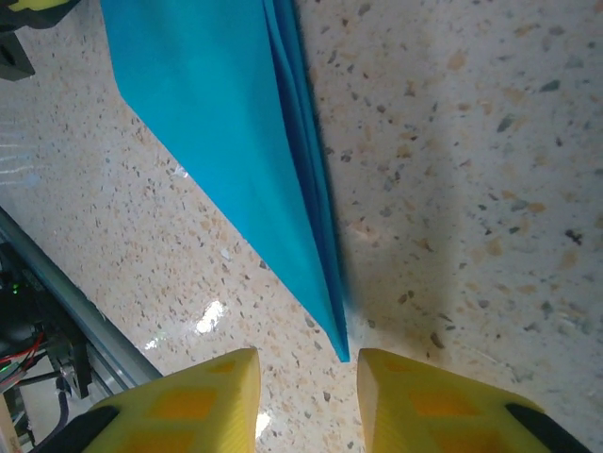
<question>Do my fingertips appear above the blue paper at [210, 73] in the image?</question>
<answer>no</answer>
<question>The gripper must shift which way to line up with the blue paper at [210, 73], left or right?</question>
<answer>left</answer>
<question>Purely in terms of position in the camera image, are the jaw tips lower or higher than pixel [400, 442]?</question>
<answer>higher</answer>
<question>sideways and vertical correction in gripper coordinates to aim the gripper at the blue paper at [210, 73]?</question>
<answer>2.8 cm to the left / 6.6 cm up</answer>
